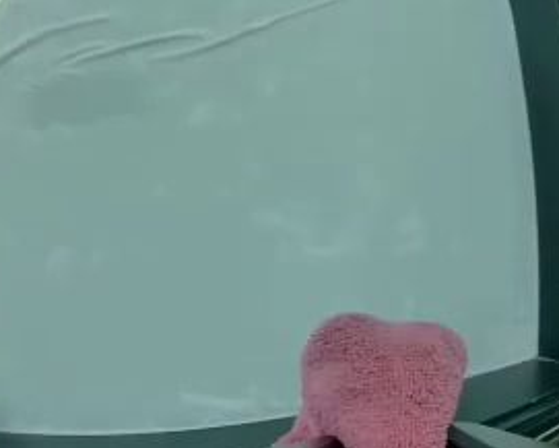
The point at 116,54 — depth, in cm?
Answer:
15.7cm.
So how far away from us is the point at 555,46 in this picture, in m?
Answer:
0.172m.
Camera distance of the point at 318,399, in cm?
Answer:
9.0cm.
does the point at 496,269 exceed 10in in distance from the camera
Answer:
No.
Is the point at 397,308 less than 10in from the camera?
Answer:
Yes.
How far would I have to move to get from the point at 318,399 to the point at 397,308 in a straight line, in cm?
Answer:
9.3cm.
